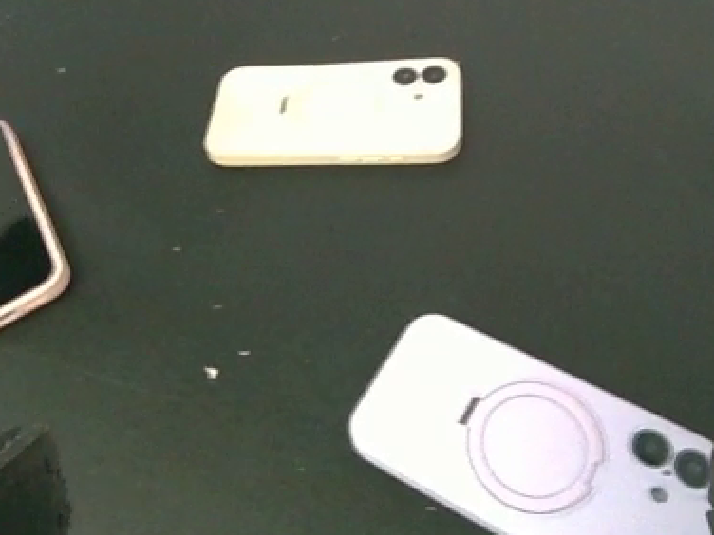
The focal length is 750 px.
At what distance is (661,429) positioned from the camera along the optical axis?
0.316 metres

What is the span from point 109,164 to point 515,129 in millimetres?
246

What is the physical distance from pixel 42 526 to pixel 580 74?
0.421 meters

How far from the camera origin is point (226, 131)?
1.452ft

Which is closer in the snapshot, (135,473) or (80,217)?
(135,473)

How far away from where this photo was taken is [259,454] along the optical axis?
1.126 feet

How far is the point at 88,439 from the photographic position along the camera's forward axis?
0.358 meters

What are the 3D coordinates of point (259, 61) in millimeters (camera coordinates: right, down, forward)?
(-65, -137, 486)

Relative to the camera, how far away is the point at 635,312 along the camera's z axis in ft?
1.171

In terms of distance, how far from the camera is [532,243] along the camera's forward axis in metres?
0.385

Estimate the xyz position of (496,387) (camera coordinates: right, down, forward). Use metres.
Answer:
(0.062, 0.053, 0.336)

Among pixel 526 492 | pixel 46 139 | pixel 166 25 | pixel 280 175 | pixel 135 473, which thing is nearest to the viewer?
pixel 526 492

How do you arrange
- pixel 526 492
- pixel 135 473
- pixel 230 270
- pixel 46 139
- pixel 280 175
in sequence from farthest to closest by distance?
pixel 46 139 > pixel 280 175 > pixel 230 270 > pixel 135 473 > pixel 526 492

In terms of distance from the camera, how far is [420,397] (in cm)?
33.9

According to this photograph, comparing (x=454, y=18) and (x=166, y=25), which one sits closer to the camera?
(x=454, y=18)

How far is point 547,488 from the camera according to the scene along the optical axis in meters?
0.309

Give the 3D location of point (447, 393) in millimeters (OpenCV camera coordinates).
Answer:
(41, 56, 338)

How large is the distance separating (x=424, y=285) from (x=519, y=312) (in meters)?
0.049

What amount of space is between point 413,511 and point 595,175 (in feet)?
0.669

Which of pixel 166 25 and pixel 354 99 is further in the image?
pixel 166 25

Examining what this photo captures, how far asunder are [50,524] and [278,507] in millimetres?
246

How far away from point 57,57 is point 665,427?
0.448 meters

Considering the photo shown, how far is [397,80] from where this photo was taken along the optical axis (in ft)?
1.459
